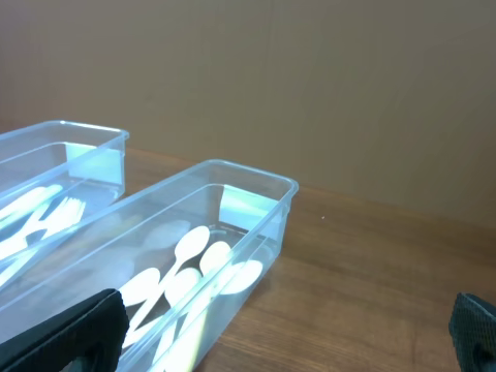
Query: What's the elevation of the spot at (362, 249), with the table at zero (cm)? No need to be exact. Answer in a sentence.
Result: Its height is 0 cm.
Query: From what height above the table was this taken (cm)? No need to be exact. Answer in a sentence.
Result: It's 27 cm up.
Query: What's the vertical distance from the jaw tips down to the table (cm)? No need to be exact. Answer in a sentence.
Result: The drop is 19 cm.
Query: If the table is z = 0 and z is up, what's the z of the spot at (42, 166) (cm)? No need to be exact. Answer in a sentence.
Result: Its height is 4 cm.
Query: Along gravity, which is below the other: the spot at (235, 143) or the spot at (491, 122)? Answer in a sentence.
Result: The spot at (235, 143) is lower.
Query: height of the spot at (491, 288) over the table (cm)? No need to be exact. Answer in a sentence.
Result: It's 0 cm up.
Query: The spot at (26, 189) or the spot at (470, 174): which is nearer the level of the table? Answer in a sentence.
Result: It's the spot at (26, 189).
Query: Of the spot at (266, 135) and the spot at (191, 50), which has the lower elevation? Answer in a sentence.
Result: It's the spot at (266, 135).
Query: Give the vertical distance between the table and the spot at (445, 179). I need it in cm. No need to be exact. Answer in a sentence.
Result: It's 7 cm up.
